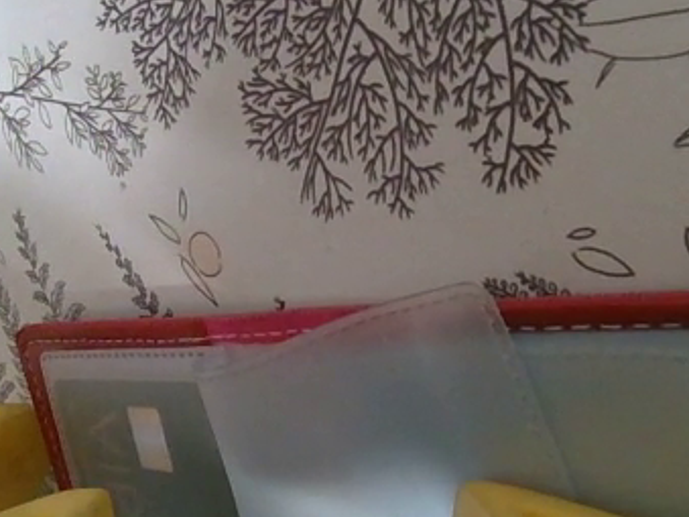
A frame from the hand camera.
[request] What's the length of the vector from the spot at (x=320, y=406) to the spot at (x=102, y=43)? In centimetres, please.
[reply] about 6.8 centimetres
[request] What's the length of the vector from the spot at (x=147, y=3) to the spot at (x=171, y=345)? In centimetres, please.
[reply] about 5.3 centimetres
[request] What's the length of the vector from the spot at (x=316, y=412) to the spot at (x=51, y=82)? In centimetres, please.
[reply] about 7.7 centimetres
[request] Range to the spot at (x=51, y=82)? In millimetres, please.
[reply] about 137 millimetres
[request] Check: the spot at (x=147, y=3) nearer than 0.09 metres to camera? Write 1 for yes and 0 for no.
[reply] 0
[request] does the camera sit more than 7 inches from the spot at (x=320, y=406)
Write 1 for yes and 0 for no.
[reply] 0
